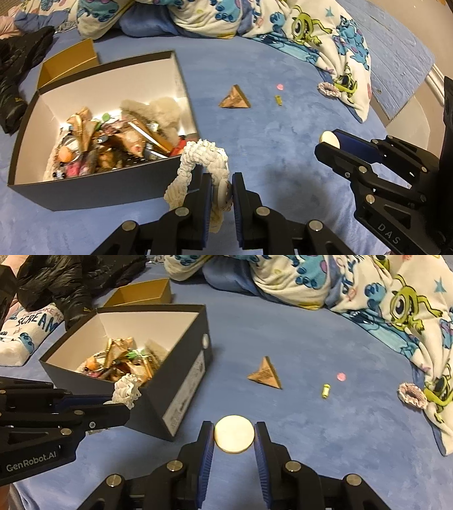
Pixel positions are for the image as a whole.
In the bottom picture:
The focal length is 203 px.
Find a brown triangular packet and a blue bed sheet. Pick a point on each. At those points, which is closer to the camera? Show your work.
Brown triangular packet: at (265, 375), depth: about 35.0 cm
Blue bed sheet: at (352, 442), depth: about 26.3 cm
Comparison: 26.3 < 35.0
Answer: blue bed sheet
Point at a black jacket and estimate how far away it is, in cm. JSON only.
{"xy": [71, 274], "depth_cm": 54.3}
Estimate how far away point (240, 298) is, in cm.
62.8
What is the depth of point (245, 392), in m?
0.350
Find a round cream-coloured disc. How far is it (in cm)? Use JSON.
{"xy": [234, 434], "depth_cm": 11.7}
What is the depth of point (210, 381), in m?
0.373
